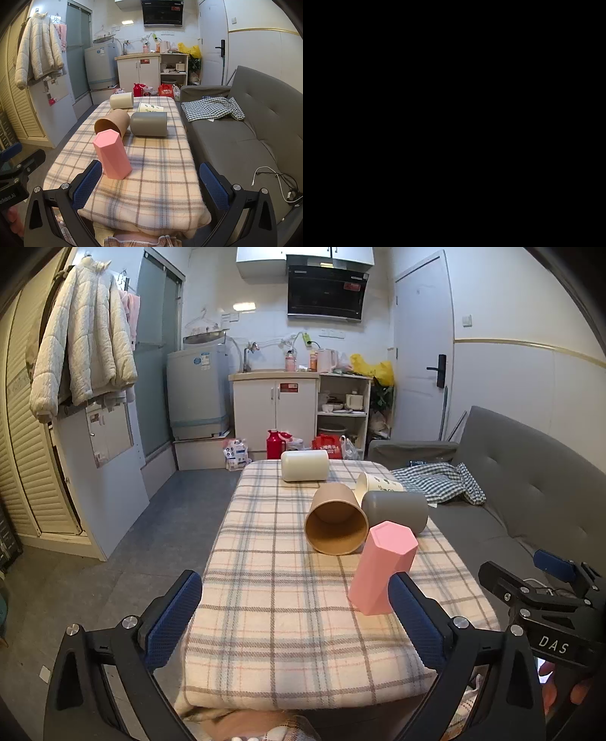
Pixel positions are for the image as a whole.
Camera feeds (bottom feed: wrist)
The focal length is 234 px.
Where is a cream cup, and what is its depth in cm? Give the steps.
Position in the image: (305, 466)
Endpoints: (281, 466), (329, 465)
Span in pixels = sqrt((329 - 281)**2 + (466 - 465)**2) = 48 px
True span ~ 10.6 cm
Distance = focal length * true span / span in pixels = 234 * 10.6 / 48 = 51.7 cm
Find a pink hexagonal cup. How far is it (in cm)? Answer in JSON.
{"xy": [380, 568], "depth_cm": 21.1}
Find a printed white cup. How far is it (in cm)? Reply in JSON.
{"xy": [377, 484], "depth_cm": 40.2}
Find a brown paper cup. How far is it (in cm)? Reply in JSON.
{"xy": [335, 519], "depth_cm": 39.1}
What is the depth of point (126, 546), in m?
1.045
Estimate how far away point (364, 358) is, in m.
1.951
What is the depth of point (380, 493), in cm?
35.2
